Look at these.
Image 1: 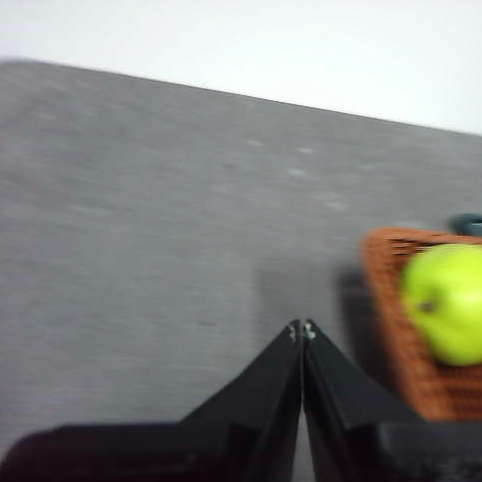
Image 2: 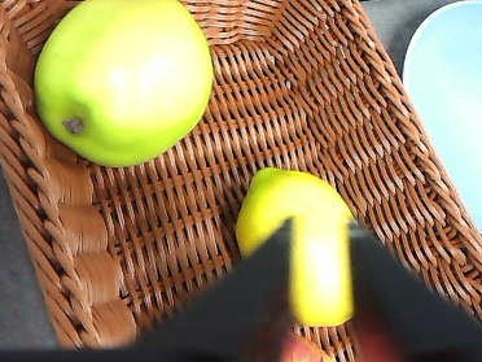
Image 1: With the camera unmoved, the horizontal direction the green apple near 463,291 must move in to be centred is left.
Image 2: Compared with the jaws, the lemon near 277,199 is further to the left in the image.
